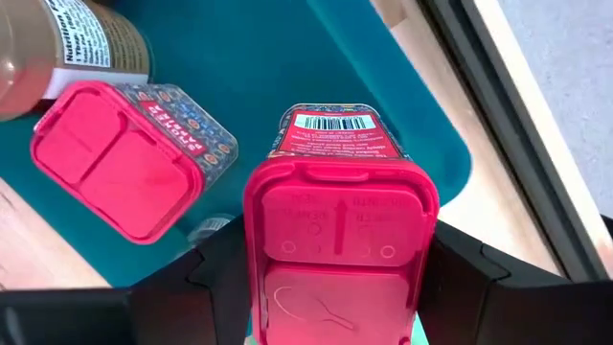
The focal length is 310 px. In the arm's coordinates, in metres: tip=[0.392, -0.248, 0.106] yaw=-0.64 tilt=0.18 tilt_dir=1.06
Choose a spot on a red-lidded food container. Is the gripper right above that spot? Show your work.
Red-lidded food container: pixel (341, 197)
Going straight down, the gripper lands at: (334, 224)
Gap right in the picture ≈ -0.001 m
Gap up in the picture ≈ 0.018 m
Picture right, in the arm's axes = (cos(yaw), sin(yaw)) = (cos(-0.64), sin(-0.64)) = (0.802, -0.597)
Picture up, in the arm's axes = (-sin(yaw), cos(yaw)) = (0.597, 0.802)
Move = gap right × picture right + gap up × picture up = -0.001 × (0.802, -0.597) + 0.018 × (0.597, 0.802) = (0.010, 0.015) m
New position = tip + move = (0.392, -0.248) + (0.010, 0.015) = (0.402, -0.233) m
Distance to move = √(0.010² + 0.015²) = 0.018 m
Lined up (within 0.02 m)? 0.018 < 0.02, so yes
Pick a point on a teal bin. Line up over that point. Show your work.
Teal bin: pixel (262, 56)
Going straight down, the gripper lands at: (334, 224)
Gap right in the picture ≈ -0.041 m
Gap up in the picture ≈ 0.075 m
Picture right, in the arm's axes = (cos(yaw), sin(yaw)) = (cos(-0.64), sin(-0.64)) = (0.802, -0.597)
Picture up, in the arm's axes = (-sin(yaw), cos(yaw)) = (0.597, 0.802)
Move = gap right × picture right + gap up × picture up = -0.041 × (0.802, -0.597) + 0.075 × (0.597, 0.802) = (0.012, 0.085) m
New position = tip + move = (0.392, -0.248) + (0.012, 0.085) = (0.404, -0.163) m
Distance to move = √(0.012² + 0.085²) = 0.086 m
Lined up to begin with (within 0.02 m)? 0.086 ≥ 0.02, so no
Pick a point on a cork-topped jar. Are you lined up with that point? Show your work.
Cork-topped jar: pixel (69, 42)
Going straight down, the gripper lands at: (334, 224)
Gap right in the picture ≈ -0.103 m
Gap up in the picture ≈ 0.064 m
Picture right, in the arm's axes = (cos(yaw), sin(yaw)) = (cos(-0.64), sin(-0.64)) = (0.802, -0.597)
Picture up, in the arm's axes = (-sin(yaw), cos(yaw)) = (0.597, 0.802)
Move = gap right × picture right + gap up × picture up = -0.103 × (0.802, -0.597) + 0.064 × (0.597, 0.802) = (-0.044, 0.113) m
New position = tip + move = (0.392, -0.248) + (-0.044, 0.113) = (0.348, -0.135) m
Distance to move = √((-0.044)² + 0.113²) = 0.121 m
Lined up (within 0.02 m)? 0.121 ≥ 0.02, so no
